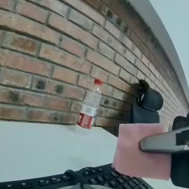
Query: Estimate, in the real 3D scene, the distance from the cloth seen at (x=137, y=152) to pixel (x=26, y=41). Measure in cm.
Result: Around 44.3 centimeters.
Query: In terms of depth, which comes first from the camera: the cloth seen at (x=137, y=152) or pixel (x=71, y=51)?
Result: Should be the cloth seen at (x=137, y=152).
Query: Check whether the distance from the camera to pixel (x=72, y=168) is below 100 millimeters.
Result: no
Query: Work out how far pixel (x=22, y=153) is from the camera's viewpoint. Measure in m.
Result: 0.226 meters or so.
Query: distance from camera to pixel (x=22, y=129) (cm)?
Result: 34.2 centimeters, roughly.
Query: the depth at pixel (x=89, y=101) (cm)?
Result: Its depth is about 45.5 centimeters.
